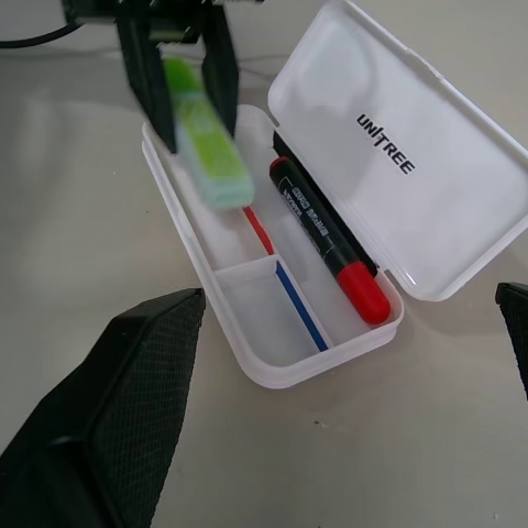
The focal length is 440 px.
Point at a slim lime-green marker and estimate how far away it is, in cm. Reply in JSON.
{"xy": [211, 155], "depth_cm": 21.1}
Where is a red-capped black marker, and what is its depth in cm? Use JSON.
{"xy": [327, 243], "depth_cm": 24.7}
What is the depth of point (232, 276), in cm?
23.9
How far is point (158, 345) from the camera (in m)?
0.075
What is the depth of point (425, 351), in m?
0.243
